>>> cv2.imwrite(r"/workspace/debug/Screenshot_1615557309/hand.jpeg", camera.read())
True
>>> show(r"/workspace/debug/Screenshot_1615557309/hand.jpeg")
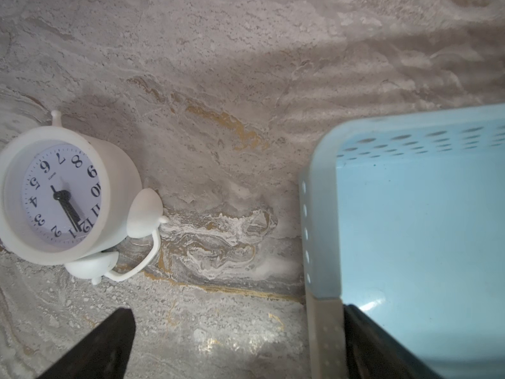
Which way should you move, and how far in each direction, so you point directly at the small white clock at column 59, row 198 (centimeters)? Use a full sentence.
To aim the arm at the small white clock at column 59, row 198, jog it 11.8 cm to the left and 1.9 cm up.
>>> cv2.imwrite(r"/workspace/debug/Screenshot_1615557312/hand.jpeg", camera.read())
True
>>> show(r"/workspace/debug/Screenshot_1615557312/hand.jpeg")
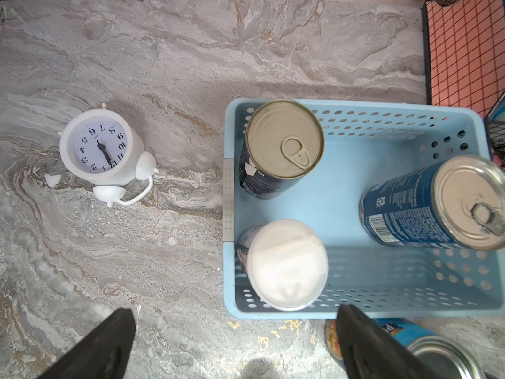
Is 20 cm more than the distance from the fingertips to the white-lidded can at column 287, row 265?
Yes
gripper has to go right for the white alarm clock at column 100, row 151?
No
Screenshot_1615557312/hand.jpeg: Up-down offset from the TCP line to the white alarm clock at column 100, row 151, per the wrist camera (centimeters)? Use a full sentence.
Viewed through the wrist-mounted camera, the white alarm clock at column 100, row 151 is displaced vertically from the gripper's boresight by 0.8 cm up.
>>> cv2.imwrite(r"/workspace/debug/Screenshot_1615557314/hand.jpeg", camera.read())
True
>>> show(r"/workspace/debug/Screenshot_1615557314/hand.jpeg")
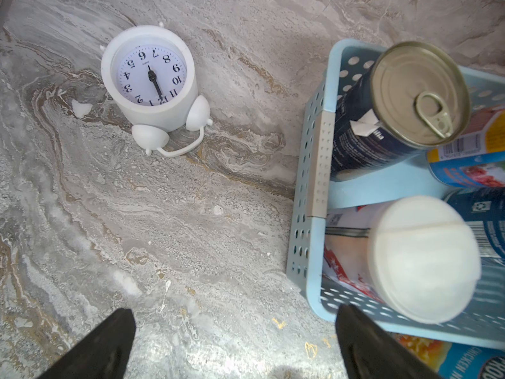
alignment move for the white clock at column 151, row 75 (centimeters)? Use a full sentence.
Relative to where the gripper currently aims, the white clock at column 151, row 75 lies 8.1 cm to the left and 8.8 cm up.
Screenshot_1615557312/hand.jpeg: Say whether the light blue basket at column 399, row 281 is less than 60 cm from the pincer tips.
Yes
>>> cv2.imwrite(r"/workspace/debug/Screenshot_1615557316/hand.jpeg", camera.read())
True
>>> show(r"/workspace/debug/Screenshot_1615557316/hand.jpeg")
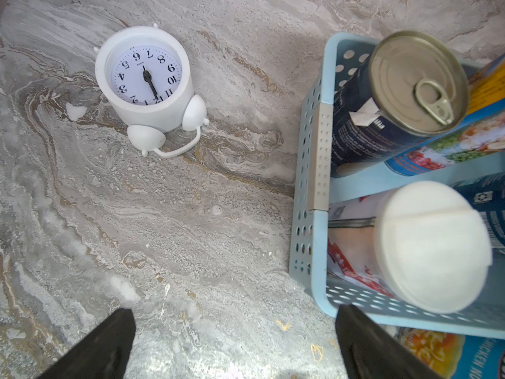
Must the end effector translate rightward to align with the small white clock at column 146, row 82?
No
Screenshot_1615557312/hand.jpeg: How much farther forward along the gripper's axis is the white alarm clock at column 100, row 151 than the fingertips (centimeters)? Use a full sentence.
Depth-wise, along the approach, the white alarm clock at column 100, row 151 lies in front of the fingers by 20.1 cm.
